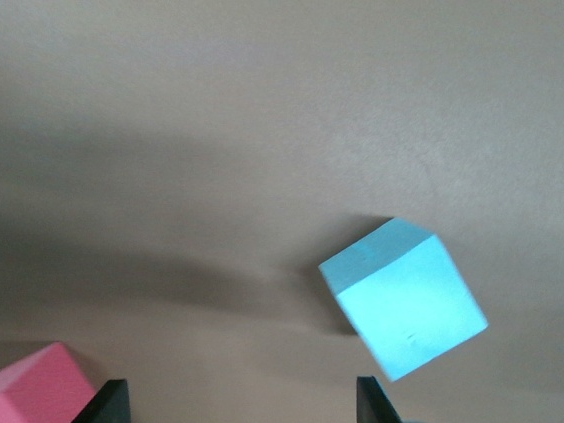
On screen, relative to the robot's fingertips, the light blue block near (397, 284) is higher.
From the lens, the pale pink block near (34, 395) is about 22.4 cm away.
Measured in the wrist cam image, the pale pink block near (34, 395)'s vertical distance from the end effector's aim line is 3.7 cm down.
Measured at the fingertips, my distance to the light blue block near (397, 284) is 9.2 cm.
